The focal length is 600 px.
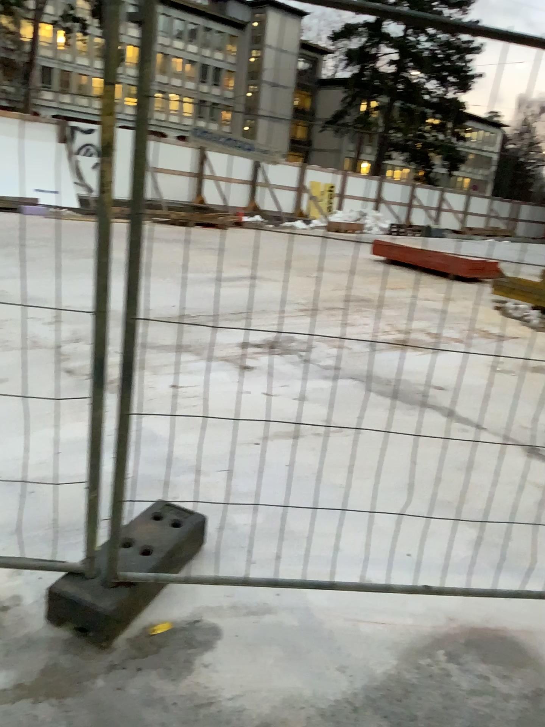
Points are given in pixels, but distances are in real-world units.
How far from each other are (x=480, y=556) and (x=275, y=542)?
0.88 meters

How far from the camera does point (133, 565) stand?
7.11 feet

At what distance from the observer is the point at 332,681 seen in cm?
191

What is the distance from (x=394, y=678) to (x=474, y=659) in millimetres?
332

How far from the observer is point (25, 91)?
1.58m

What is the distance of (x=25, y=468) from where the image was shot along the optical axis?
9.37 ft

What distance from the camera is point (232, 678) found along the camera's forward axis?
73.7 inches

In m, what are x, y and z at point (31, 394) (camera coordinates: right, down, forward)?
(-1.45, 0.24, 3.62)

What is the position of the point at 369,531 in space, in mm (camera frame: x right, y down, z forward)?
(428, 770, 2645)

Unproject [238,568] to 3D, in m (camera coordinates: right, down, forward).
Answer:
(-0.13, 0.86, 2.44)

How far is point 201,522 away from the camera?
2518mm

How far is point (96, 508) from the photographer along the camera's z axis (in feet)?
7.11

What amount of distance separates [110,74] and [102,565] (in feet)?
5.03

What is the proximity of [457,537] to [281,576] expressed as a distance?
826 millimetres

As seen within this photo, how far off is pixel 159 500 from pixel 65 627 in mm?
680

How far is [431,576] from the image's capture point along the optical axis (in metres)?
2.49

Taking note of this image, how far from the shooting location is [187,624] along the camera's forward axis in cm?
207
